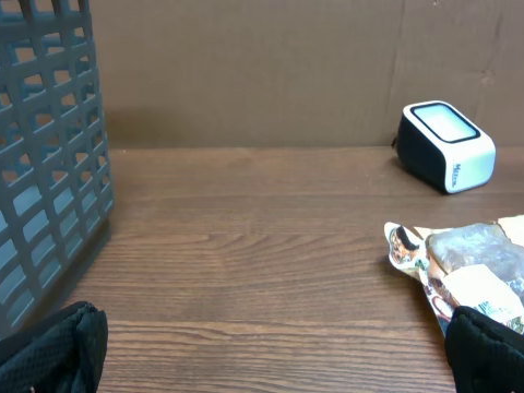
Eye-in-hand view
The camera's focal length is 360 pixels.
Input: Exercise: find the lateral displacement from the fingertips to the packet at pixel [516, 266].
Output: right by 210 millimetres
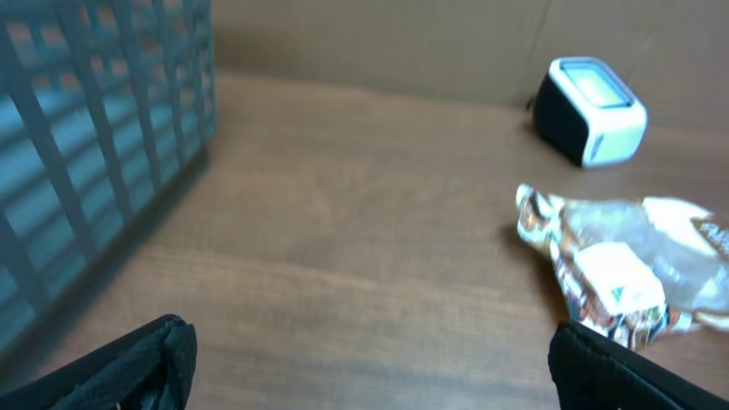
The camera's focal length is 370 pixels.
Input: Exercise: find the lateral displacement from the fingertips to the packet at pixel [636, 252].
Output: right by 201 millimetres
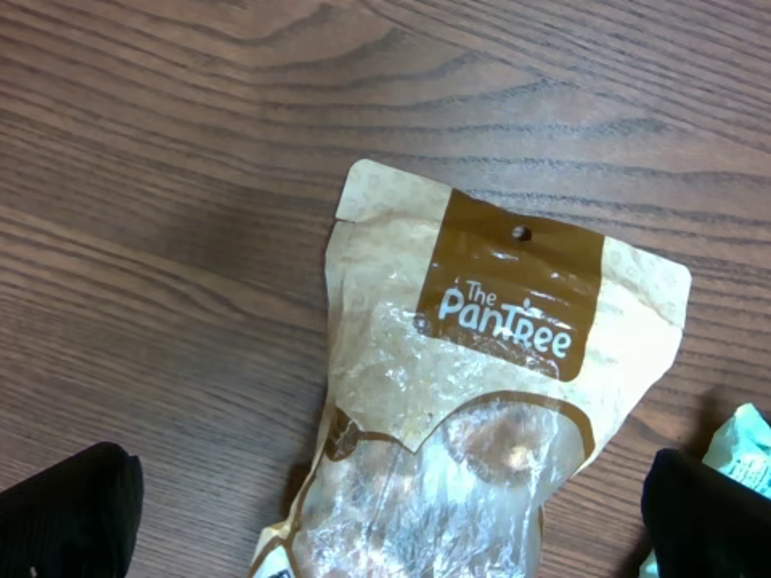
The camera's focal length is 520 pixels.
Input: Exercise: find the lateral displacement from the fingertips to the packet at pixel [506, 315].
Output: right by 49 millimetres
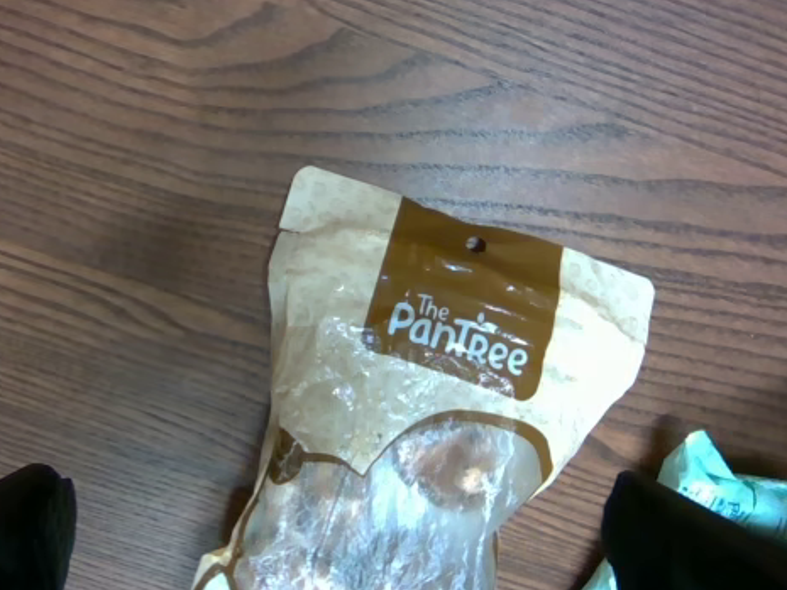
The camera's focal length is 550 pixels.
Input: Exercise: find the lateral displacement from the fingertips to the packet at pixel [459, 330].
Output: right by 49 millimetres
